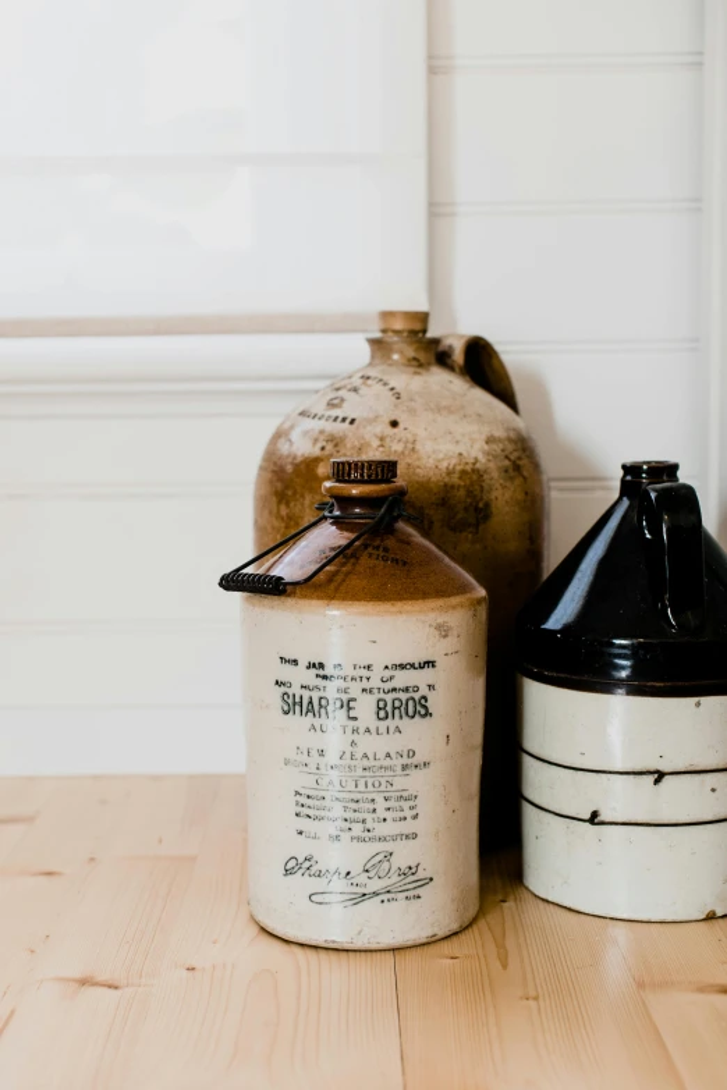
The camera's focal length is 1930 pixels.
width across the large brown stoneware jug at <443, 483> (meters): 0.242
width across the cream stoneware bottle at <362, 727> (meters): 0.166
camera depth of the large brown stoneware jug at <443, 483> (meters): 1.561
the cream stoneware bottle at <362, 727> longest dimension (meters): 0.352
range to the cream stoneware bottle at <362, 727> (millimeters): 1372
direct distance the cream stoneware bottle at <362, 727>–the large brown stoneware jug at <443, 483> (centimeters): 26.8
